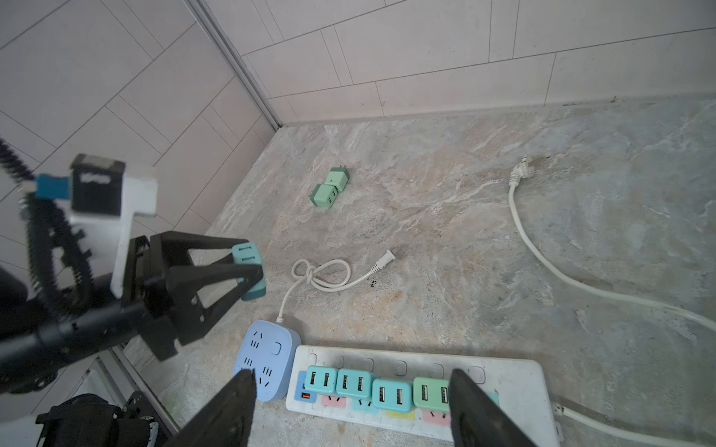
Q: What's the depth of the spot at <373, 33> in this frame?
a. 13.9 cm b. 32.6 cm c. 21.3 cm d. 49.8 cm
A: d. 49.8 cm
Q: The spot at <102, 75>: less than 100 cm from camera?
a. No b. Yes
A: b. Yes
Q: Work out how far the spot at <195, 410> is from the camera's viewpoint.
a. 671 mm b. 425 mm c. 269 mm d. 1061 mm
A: b. 425 mm
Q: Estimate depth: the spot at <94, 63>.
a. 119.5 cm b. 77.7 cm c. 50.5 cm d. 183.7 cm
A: c. 50.5 cm
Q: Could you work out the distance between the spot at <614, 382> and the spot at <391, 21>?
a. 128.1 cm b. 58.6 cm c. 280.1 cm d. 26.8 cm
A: b. 58.6 cm
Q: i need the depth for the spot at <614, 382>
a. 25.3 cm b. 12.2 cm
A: a. 25.3 cm
